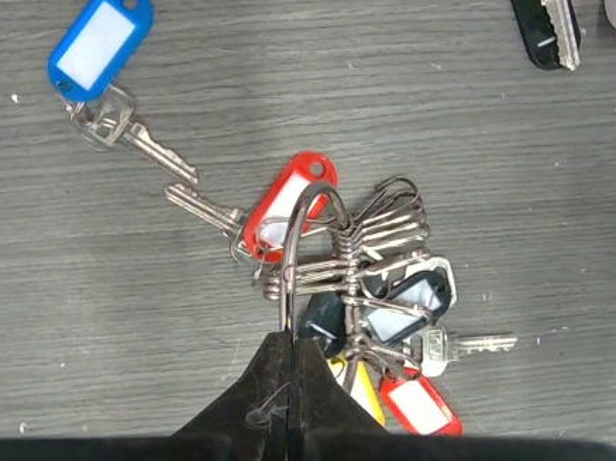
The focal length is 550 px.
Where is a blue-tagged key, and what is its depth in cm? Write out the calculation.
Location: (97, 57)
Edge pixels: (73, 23), (126, 61)
Size in the image = sqrt((126 - 73)^2 + (61 - 23)^2) = 65 px
Physical size ≈ 2.2 cm
Depth = focal length * physical size / size in the image = 550 * 2.2 / 65 = 18.6 cm
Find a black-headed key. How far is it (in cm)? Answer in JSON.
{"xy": [546, 6], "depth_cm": 21.3}
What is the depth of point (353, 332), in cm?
22.5
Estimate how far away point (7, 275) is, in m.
0.222
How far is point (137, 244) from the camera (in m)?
0.224
